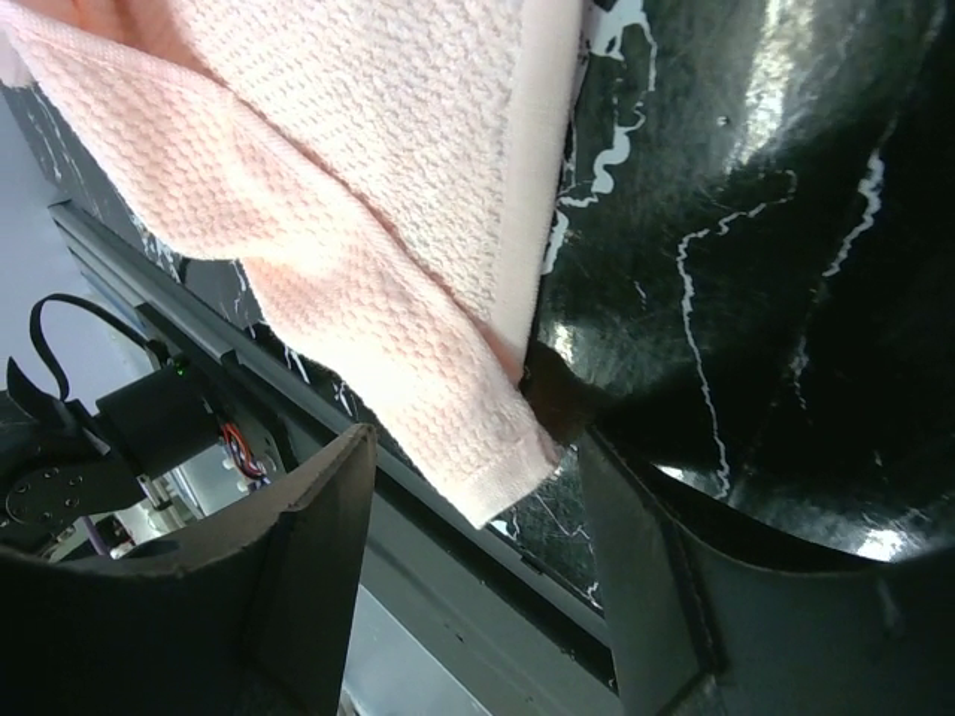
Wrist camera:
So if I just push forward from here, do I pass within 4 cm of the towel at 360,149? nope
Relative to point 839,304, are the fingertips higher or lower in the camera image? lower
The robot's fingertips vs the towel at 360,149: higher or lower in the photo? lower
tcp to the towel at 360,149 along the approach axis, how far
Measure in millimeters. 66 mm
